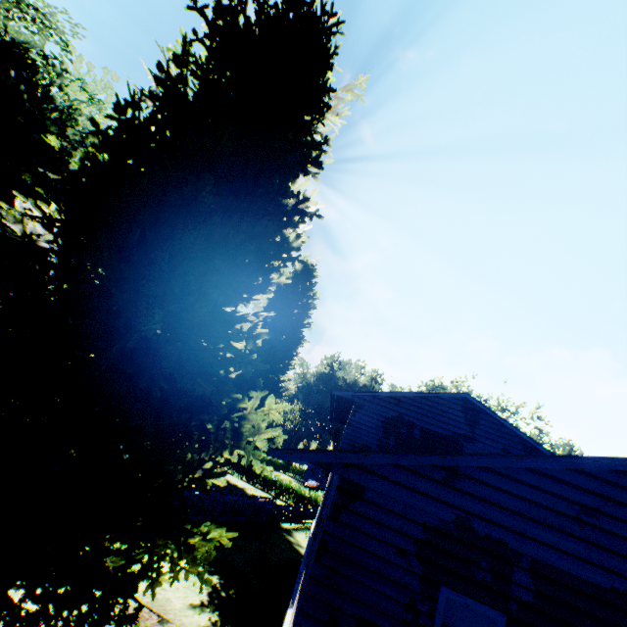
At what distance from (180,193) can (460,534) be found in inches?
299

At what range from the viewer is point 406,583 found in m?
5.24

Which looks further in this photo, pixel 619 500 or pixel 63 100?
pixel 63 100

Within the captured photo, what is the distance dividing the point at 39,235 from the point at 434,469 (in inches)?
1559

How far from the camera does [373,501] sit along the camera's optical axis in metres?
5.79

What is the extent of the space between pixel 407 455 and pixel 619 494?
3.96 m

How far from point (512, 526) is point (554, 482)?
3.85ft

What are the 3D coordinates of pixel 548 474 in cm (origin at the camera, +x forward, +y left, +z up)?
(586, -438, -301)

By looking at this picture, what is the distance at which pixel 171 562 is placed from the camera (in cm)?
500

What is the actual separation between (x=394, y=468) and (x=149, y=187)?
6.79 metres

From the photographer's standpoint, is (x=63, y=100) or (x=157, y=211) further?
(x=63, y=100)

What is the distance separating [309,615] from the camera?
5.11 m

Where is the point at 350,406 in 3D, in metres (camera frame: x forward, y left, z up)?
(17.88, -2.09, -5.28)

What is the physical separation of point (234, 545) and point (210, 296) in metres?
14.0

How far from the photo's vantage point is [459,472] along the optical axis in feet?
19.5

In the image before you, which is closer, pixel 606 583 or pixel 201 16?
pixel 606 583

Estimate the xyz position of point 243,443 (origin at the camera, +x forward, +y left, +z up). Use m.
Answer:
(5.06, 1.13, -2.09)

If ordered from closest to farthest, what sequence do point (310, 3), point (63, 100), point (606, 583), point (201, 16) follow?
1. point (606, 583)
2. point (201, 16)
3. point (310, 3)
4. point (63, 100)

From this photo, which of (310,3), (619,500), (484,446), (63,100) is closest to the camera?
(619,500)

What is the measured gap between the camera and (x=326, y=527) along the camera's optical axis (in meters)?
5.63

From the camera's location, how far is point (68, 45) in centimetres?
2769

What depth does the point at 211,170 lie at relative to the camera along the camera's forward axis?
210 inches

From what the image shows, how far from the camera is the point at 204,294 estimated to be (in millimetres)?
5699
